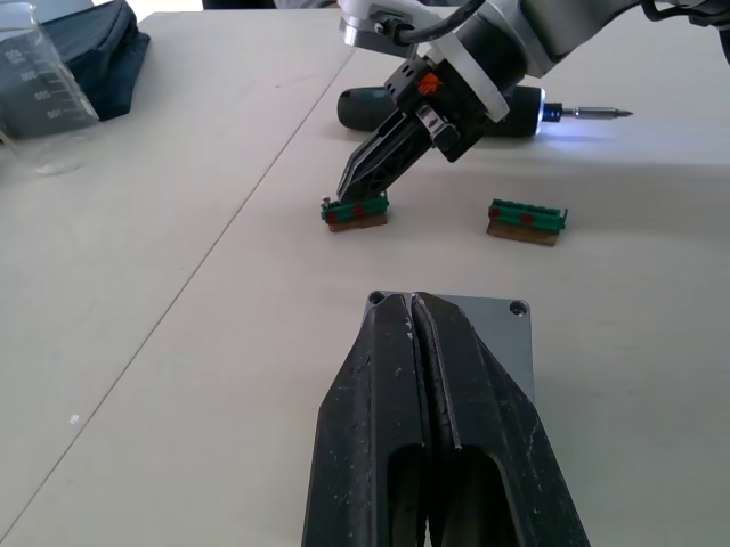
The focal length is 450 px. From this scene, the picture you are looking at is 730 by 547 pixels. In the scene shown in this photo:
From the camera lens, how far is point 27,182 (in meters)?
0.405

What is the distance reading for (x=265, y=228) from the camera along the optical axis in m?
0.322

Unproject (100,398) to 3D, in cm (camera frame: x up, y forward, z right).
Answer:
(-7.0, 24.5, -14.8)

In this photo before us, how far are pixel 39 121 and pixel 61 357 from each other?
0.944 feet

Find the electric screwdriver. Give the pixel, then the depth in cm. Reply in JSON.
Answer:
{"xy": [522, 115], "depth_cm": 33.4}

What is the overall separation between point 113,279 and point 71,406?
94 millimetres

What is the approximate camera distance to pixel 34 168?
420 mm

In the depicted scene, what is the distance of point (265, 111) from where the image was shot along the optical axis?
43.3 cm

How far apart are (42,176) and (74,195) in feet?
0.196

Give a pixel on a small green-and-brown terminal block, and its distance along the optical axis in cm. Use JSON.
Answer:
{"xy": [355, 213], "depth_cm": 30.5}

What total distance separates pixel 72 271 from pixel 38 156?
0.639ft

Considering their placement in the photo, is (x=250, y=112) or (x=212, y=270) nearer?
(x=212, y=270)

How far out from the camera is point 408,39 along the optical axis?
10.15 inches

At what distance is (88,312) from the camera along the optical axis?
290 millimetres

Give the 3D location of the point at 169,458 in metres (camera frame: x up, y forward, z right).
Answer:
(-0.091, 0.217, -0.097)

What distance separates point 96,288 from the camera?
0.995ft

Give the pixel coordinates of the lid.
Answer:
(489, 331)

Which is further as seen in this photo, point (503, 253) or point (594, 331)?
point (503, 253)

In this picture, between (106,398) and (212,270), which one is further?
(212,270)

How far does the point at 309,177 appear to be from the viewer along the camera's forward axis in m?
0.354
